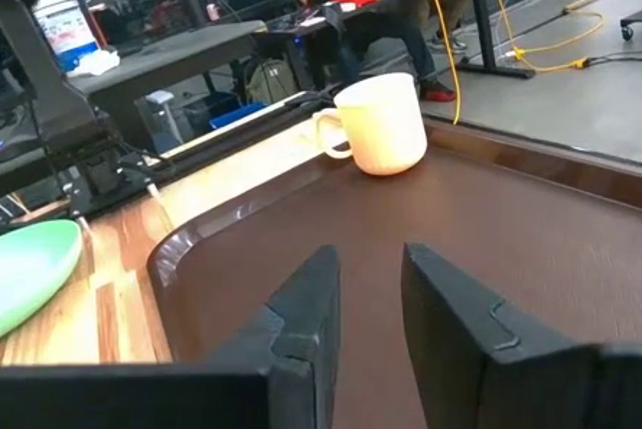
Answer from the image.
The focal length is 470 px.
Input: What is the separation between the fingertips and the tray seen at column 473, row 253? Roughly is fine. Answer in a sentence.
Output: Distance from the claw tips to the tray is estimated at 27cm.
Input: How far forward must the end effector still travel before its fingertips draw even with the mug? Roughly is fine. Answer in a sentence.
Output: The forward offset of the mug from the gripper's fingertips along the gripper's pointing direction is 38cm.
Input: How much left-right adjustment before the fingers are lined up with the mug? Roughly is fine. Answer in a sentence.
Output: I need to move sideways to line up with the mug, and the move is 5cm right.
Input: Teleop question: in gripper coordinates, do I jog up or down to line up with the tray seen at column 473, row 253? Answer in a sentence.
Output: To aim directly at the tray seen at column 473, row 253, the end effector must shift, in its own frame, down.
